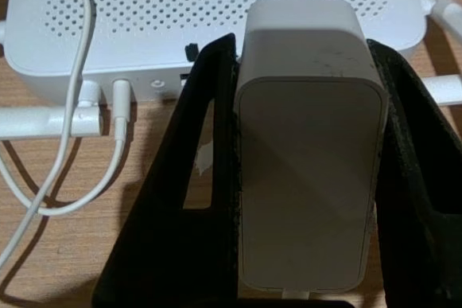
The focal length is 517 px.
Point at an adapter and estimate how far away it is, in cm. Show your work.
Location: (309, 142)
Opposite edges: (238, 147), (382, 147)
Apparent size = 382 - 238 = 144 px
Actual size ≈ 2.6 cm
Depth = focal length · actual size / apparent size = 517 · 2.6 / 144 = 9.3 cm
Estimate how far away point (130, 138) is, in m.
0.239
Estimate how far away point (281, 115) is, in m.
0.090
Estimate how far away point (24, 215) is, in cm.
22.4
